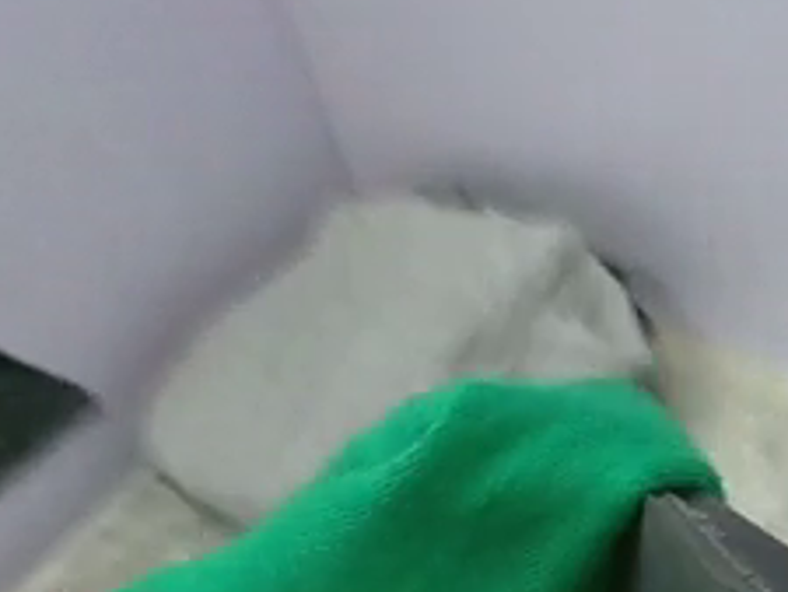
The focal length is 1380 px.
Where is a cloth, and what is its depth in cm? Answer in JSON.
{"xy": [404, 299], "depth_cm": 85.9}
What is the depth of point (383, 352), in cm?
83.5
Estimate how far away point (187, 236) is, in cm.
98.3
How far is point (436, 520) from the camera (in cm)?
14.2
